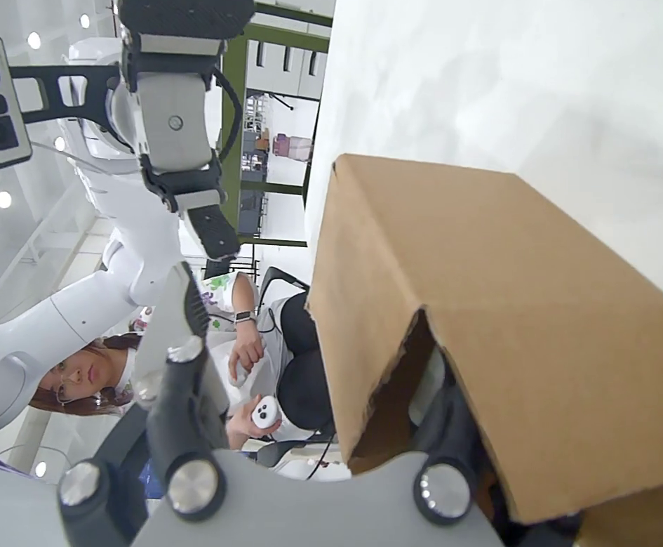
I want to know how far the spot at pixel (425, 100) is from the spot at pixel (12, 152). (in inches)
9.5 inches
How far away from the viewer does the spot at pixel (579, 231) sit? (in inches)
4.4 inches
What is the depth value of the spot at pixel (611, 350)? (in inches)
2.9 inches
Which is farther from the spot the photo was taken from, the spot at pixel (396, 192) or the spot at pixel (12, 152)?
The spot at pixel (12, 152)
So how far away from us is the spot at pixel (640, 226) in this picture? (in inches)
3.7 inches
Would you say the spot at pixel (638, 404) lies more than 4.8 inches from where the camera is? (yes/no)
No
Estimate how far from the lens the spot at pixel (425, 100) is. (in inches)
8.5 inches
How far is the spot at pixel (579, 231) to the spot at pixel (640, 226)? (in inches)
0.7 inches
